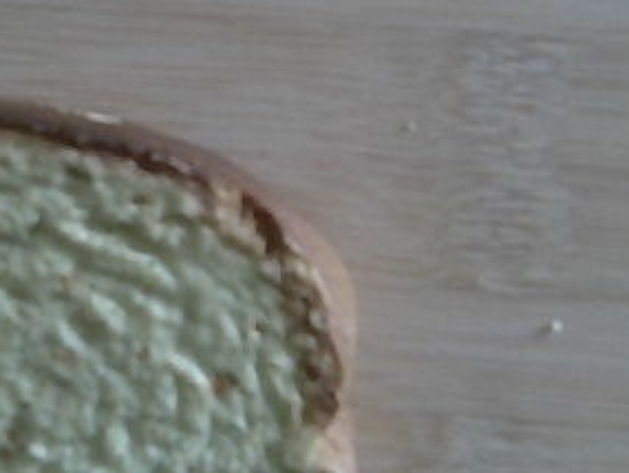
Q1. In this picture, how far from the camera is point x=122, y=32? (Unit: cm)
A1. 15.1 cm

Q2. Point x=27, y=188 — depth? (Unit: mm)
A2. 133 mm

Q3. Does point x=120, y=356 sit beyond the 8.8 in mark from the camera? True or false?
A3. False

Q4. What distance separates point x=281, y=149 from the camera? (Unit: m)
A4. 0.153 m

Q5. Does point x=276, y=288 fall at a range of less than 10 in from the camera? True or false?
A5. True

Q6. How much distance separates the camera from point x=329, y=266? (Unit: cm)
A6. 14.5 cm

